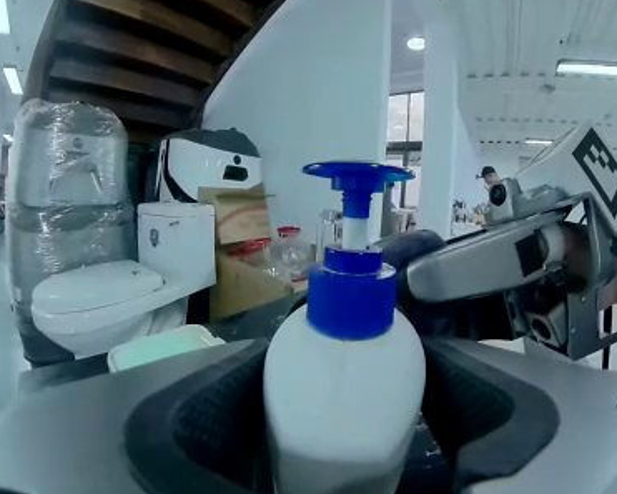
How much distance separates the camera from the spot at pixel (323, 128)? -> around 1.27 m
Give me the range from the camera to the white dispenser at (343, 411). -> around 0.06 m
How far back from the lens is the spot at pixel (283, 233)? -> around 1.31 m
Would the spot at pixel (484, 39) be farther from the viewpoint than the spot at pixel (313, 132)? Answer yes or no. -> yes
